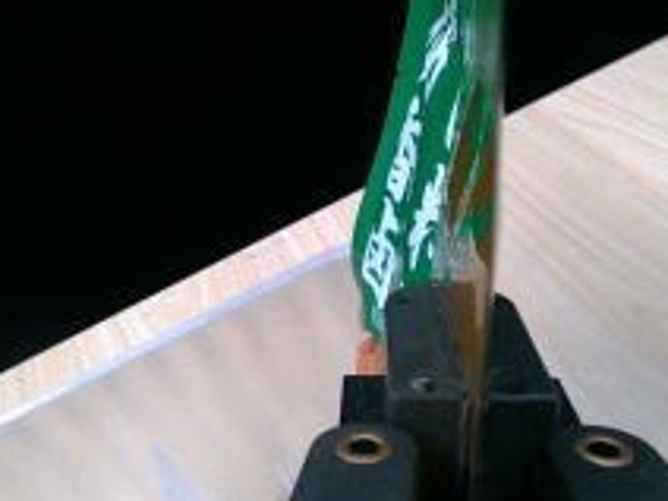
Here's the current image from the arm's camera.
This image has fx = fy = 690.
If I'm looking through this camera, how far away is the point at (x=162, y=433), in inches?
9 in
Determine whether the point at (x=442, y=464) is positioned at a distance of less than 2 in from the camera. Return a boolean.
false
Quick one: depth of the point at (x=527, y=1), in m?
1.04 m
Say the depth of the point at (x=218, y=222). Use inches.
37 in
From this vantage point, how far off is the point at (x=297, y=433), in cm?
25 cm
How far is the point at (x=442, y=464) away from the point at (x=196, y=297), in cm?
29 cm
